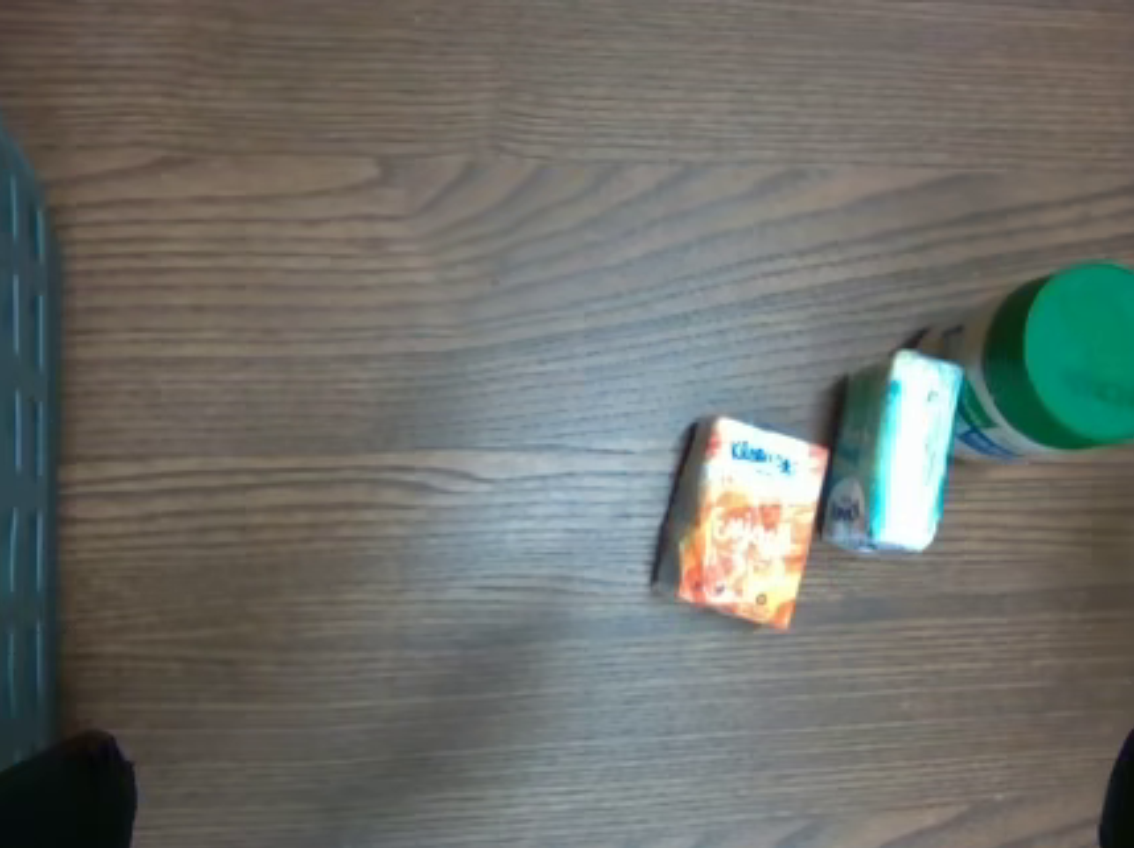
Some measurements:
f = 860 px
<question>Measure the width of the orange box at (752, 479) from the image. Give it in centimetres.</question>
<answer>Around 5.5 cm across.</answer>
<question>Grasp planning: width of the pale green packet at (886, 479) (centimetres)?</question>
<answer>That'd be about 4.7 cm.</answer>
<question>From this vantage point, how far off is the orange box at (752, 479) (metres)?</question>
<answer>That's 0.337 m.</answer>
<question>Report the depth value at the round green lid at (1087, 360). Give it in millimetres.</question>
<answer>Somewhere near 301 mm.</answer>
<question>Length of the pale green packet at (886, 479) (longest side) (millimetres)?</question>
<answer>About 76 mm.</answer>
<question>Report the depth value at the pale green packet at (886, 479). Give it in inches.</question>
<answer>Roughly 12.7 in.</answer>
